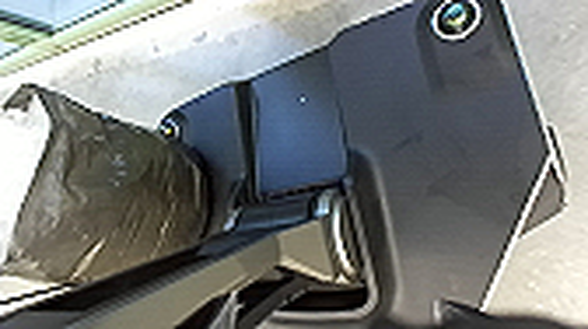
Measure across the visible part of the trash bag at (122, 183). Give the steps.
Actual size ≈ 23.9 cm
Edges: (33, 183), (204, 183)
Size in the image = 204 − 33 = 171 px
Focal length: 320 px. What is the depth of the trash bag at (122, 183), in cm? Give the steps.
Distance = focal length × actual size ÷ size in the image = 320 × 23.9 ÷ 171 = 44.7 cm
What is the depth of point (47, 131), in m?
0.384
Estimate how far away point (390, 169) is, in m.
0.432
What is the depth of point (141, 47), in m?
1.051
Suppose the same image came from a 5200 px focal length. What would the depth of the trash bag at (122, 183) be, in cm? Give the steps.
Distance = focal length × actual size ÷ size in the image = 5200 × 23.9 ÷ 171 = 726.8 cm
